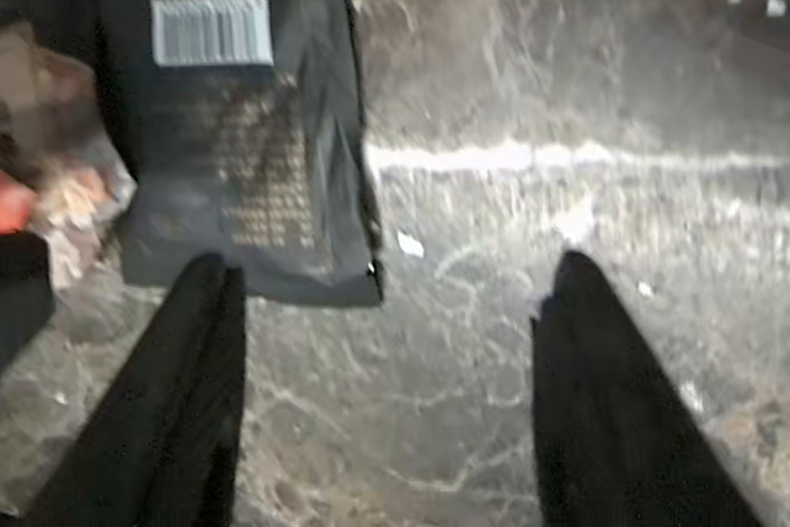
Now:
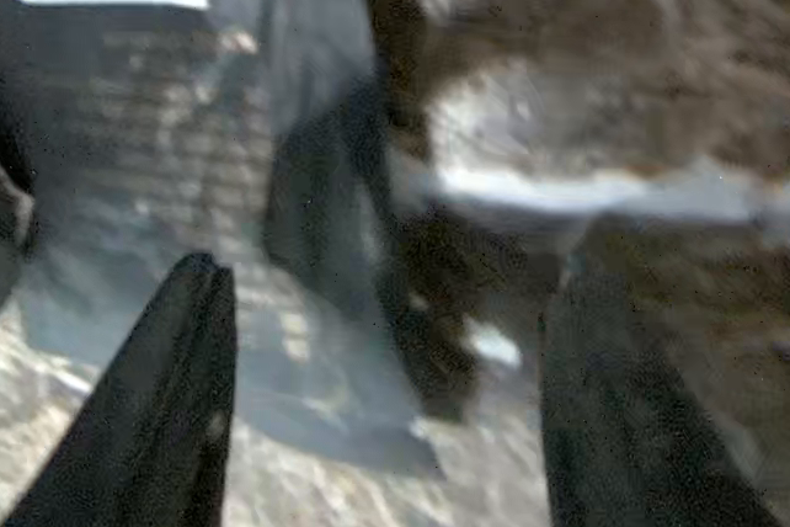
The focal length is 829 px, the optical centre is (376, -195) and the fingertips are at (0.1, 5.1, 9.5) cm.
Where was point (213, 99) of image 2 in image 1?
[271, 110]
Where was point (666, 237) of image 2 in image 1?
[493, 178]
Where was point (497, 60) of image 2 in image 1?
[417, 93]
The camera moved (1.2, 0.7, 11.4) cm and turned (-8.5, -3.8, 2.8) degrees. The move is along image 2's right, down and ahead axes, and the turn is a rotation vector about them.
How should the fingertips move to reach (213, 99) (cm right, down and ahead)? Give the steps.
Same point in image 1: (271, 110)
Lens distortion: small
Without the rotation = (271, 110) rotated by (8.5, 3.8, -2.8) degrees = (341, -21)
Parallax in x = 341 - 213 = 128 px
Pixels from centre = 341 - 376 = -35 px
Depth = (focal length × move right - pixels from centre × move ahead) / parallax = (829 × 1.2 - (-35) × 11.4) / 128 = (994.8 - (-399)) / 128 = 1393.8 / 128 = 10.9 cm
Right of the camera ≈ -2.1 cm
Down from the camera ≈ 3.6 cm
From the fingertips = (right, down, depth) - fingertips = (-2.1, 3.6, 10.9) - (0.1, 5.1, 9.5) = (-2.2, -1.5, 1.4) cm
Between the fingers? no
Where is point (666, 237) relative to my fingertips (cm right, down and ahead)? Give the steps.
Same point in image 1: (493, 178)
Lens distortion: small, but non-square pixels can throw off triangulation
Estimated depth ≈ 9.1 cm
Right of the camera ≈ 3.2 cm
Down from the camera ≈ 4.4 cm
From the fingertips = (right, down, depth) - fingertips = (3.2, 4.4, 9.1) - (0.1, 5.1, 9.5) = (3.1, -0.7, -0.4) cm
Between the fingers? maybe
